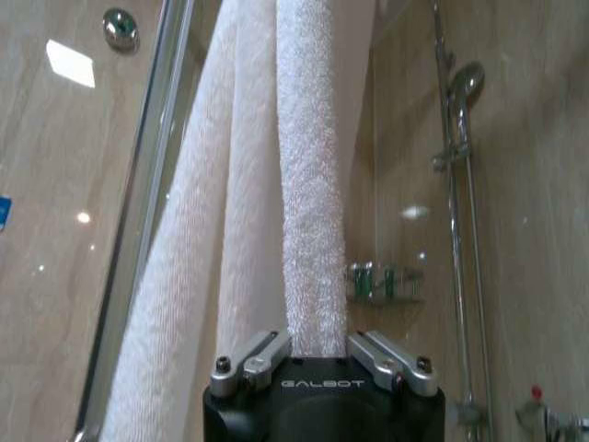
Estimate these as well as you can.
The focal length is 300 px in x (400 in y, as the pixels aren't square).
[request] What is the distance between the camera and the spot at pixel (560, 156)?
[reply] I'd estimate 0.649 m.
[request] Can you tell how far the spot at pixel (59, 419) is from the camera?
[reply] It's about 0.626 m away.
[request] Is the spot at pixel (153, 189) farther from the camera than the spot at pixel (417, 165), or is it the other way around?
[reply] The spot at pixel (417, 165).
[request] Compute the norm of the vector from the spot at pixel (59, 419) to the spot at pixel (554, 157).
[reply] roughly 1.149 m
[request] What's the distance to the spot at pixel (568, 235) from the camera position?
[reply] Roughly 0.612 m from the viewpoint.
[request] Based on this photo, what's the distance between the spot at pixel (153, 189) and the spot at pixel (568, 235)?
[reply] They're about 0.781 m apart.
